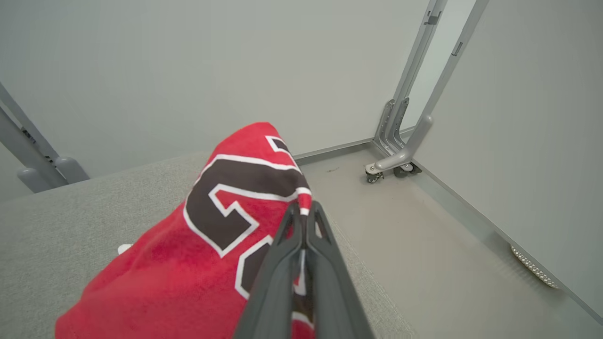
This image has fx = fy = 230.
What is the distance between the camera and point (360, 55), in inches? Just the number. 25.4
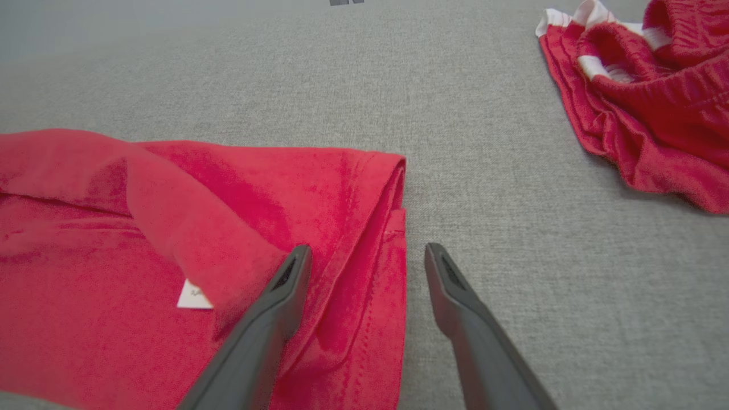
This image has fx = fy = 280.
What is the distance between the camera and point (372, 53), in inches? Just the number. 8.3
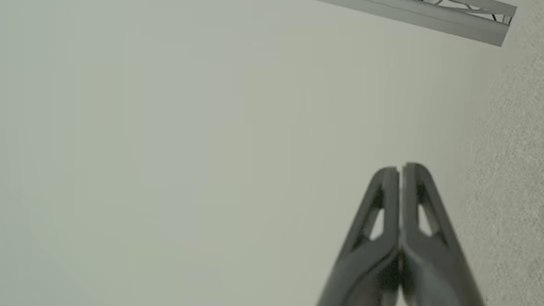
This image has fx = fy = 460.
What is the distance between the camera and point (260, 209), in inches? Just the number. 35.5
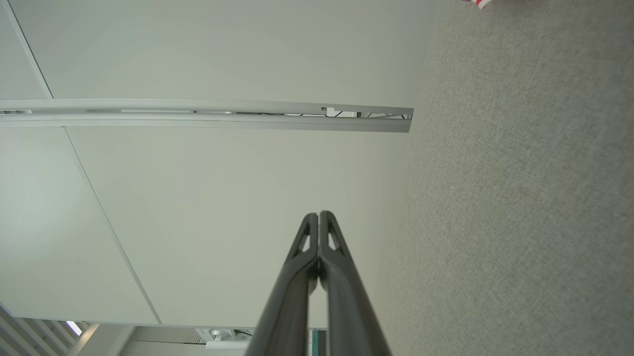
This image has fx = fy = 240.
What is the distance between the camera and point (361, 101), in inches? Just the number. 25.8
